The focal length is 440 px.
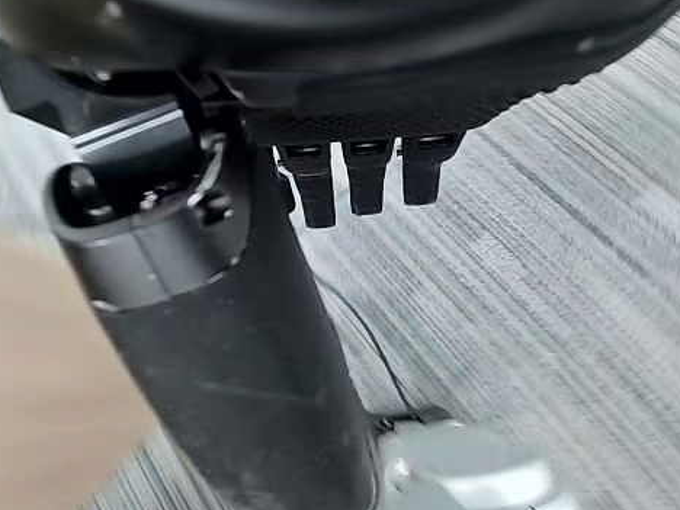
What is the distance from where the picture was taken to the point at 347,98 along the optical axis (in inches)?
2.29

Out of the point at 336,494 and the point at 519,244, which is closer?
the point at 336,494

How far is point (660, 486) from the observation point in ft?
1.684

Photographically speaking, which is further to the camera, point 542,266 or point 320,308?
point 542,266

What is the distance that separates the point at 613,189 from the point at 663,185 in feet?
0.198

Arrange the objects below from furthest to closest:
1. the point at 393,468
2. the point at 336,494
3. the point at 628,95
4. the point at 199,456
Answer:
the point at 628,95
the point at 393,468
the point at 336,494
the point at 199,456

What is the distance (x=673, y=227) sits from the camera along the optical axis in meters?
0.598

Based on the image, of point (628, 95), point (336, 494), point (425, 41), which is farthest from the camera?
point (628, 95)

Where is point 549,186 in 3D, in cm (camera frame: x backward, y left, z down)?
(-63.8, -29.5, -9.7)

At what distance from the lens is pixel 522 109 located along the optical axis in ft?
2.223

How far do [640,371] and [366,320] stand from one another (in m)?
0.336

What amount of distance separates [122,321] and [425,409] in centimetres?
55.8

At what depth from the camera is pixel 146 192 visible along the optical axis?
68 mm

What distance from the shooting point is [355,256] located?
2.137 feet

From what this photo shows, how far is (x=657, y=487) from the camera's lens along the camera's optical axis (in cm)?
51.3

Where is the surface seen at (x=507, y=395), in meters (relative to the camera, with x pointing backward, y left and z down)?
(-0.570, -0.211, 0.178)

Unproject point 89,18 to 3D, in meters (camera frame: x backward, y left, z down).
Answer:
(-0.046, 0.028, -0.026)

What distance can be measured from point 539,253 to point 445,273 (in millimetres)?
127

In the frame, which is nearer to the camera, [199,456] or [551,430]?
[199,456]

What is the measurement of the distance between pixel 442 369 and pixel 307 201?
0.506 meters

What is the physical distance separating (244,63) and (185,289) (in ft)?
0.123

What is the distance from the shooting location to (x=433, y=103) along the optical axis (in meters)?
0.064

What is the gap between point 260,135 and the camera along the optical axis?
7.2 centimetres
